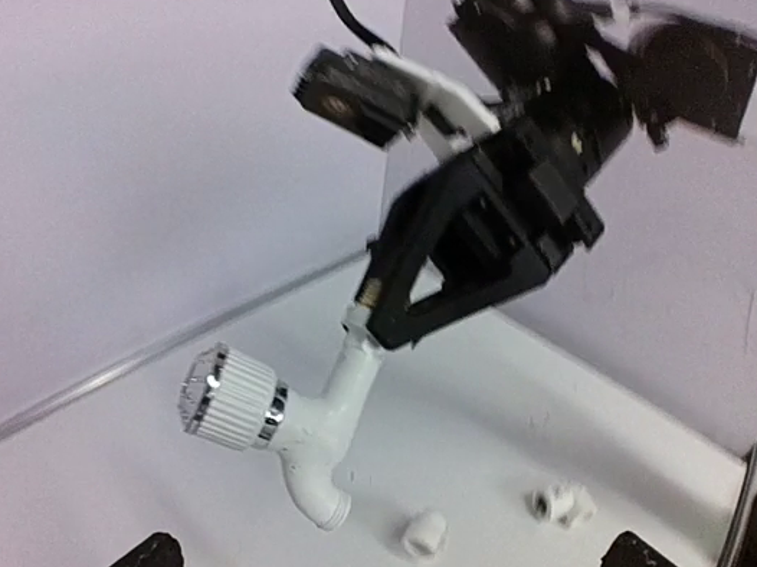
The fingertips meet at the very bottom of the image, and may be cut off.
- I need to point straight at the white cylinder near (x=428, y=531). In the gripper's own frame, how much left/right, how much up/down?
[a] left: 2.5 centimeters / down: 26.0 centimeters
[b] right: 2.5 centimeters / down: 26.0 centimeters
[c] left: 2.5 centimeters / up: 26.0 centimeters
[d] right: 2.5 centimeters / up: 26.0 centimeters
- b
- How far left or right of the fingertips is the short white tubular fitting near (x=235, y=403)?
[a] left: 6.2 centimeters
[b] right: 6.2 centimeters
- a
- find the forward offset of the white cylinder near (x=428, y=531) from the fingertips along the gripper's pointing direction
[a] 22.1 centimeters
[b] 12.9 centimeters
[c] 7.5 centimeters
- a
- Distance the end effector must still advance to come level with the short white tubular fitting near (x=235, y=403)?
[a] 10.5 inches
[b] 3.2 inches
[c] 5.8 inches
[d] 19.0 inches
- b
